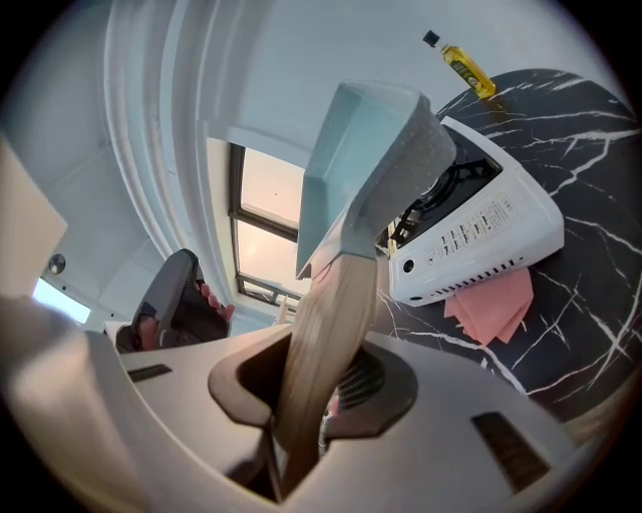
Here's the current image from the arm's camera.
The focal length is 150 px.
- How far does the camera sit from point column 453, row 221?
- 17.1 centimeters
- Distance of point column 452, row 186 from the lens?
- 19.2 centimeters
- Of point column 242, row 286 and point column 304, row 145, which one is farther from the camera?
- point column 242, row 286
